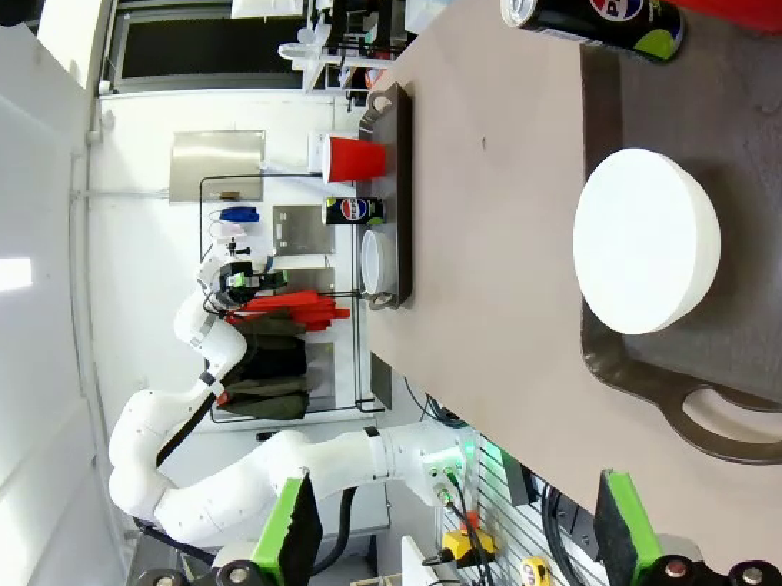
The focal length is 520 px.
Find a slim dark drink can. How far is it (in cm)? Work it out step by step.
Location: (338, 212)
Opposite edges: (322, 210), (383, 210)
Size in the image = 383 - 322 = 61 px
Real size ~ 11.7 cm
Distance from the camera = focal length * real size / size in the image = 520 * 11.7 / 61 = 99.7 cm
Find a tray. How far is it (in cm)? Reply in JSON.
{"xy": [779, 123], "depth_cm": 23.2}
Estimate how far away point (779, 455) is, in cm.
22.6
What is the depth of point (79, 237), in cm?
323.4
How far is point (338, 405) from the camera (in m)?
4.494
